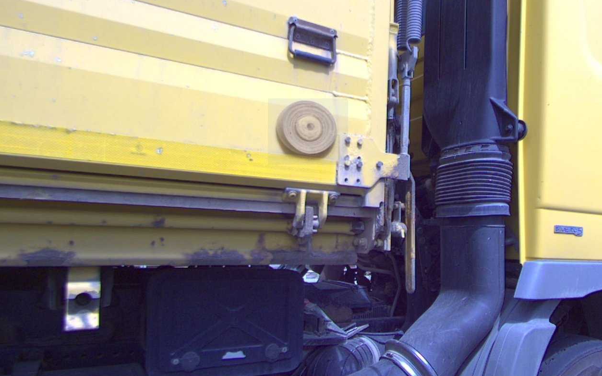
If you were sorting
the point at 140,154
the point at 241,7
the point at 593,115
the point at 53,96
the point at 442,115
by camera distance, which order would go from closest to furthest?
1. the point at 241,7
2. the point at 53,96
3. the point at 140,154
4. the point at 593,115
5. the point at 442,115

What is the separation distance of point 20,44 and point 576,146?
173 centimetres

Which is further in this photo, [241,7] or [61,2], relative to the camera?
[61,2]

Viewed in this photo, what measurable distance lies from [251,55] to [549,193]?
0.95 meters

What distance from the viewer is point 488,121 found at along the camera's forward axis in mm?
1548

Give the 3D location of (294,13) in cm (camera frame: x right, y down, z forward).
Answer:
(-1, -36, 106)

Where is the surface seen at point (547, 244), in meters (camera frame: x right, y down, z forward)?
(0.84, 0.18, 1.52)

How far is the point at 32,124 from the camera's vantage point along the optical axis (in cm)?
123

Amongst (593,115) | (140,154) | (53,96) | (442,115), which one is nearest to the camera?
(53,96)

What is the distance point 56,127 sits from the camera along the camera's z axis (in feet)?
4.12

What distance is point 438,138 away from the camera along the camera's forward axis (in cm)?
175

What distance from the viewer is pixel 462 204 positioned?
1.55 m

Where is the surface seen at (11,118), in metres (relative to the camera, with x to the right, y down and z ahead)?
(-0.67, -0.15, 1.22)

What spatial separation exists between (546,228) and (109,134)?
50.4 inches

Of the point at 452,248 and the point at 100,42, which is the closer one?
the point at 100,42

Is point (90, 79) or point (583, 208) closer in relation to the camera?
point (90, 79)

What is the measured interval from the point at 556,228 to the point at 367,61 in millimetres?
805

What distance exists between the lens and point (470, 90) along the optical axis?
172 cm

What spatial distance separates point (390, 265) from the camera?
7.84 feet

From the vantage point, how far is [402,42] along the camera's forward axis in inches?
52.7

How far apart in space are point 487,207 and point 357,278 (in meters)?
1.58

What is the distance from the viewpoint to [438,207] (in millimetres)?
1734

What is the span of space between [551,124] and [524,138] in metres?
0.23
